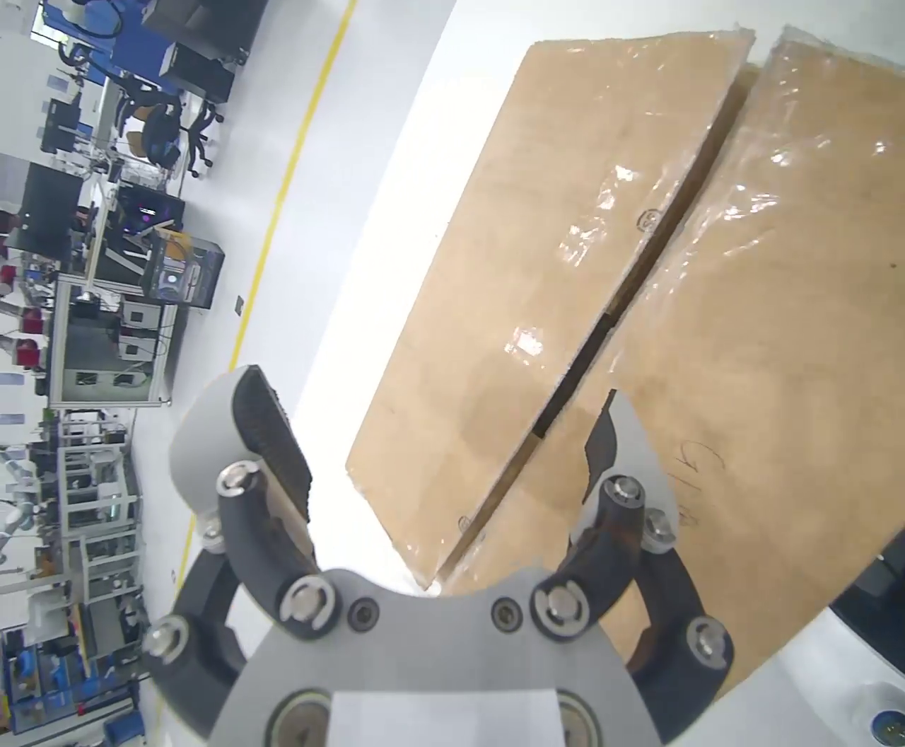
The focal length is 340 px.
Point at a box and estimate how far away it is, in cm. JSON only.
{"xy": [598, 133], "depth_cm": 15.7}
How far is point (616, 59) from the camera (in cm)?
15.2
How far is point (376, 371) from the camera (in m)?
0.50
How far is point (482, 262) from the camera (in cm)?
20.1
